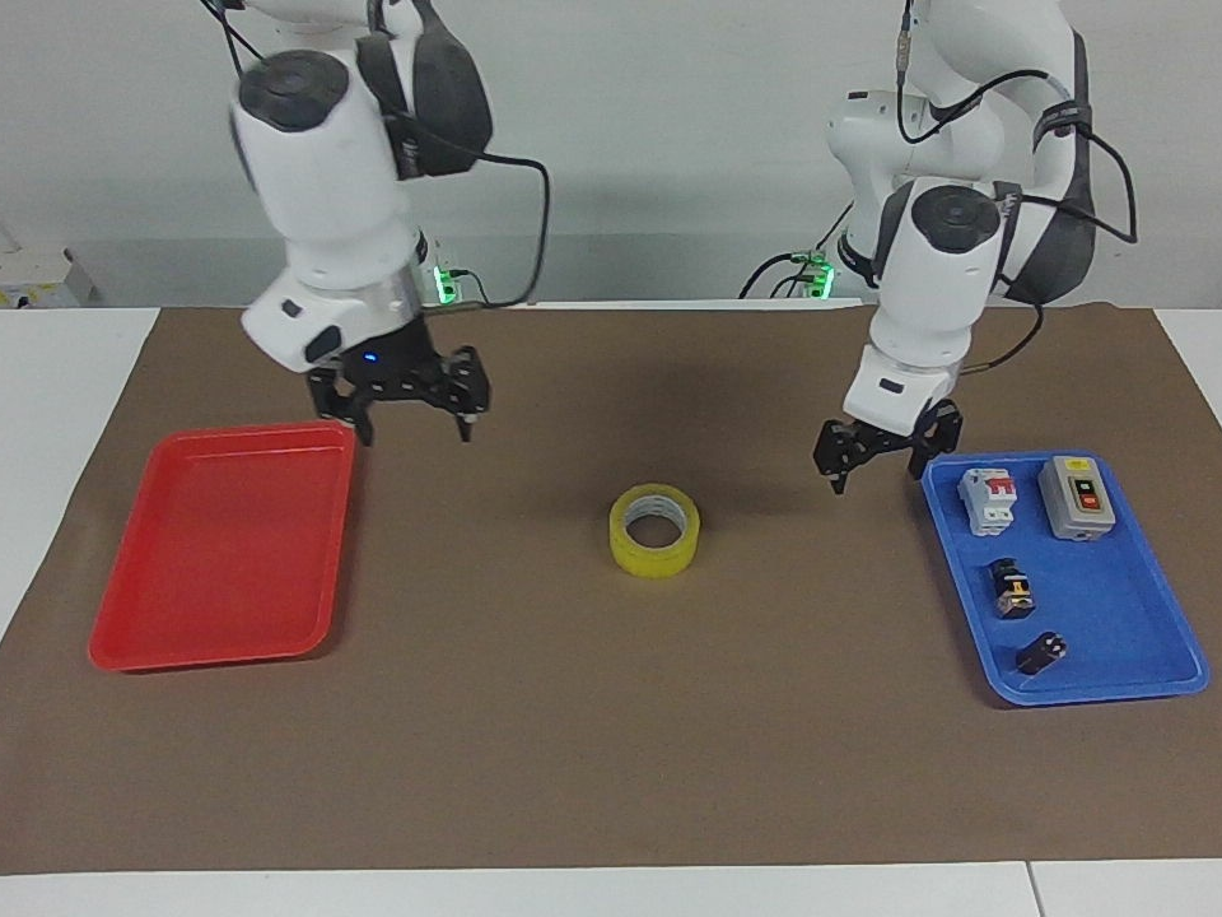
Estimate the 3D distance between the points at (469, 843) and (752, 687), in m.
0.343
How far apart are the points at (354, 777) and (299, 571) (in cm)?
26.6
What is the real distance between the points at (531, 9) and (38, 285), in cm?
134.8
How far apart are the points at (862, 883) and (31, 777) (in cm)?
86.1
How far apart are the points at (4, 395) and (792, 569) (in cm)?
112.9
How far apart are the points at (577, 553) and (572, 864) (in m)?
0.353
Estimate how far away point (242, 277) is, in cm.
194.7
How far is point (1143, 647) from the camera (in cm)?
92.7
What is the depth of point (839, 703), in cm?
88.0
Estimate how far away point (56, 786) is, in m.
0.813
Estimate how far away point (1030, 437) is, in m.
1.105
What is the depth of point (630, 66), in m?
1.563
